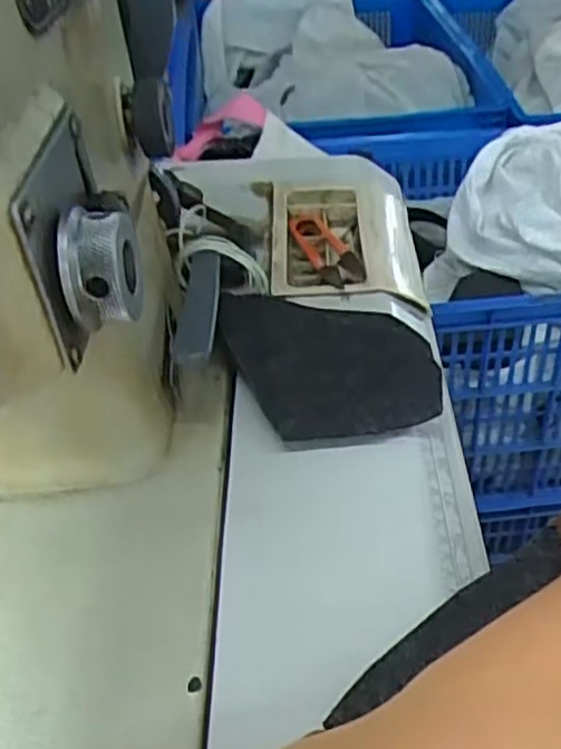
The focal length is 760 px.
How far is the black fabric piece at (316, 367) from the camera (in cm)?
43.1
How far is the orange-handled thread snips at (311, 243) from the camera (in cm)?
53.4
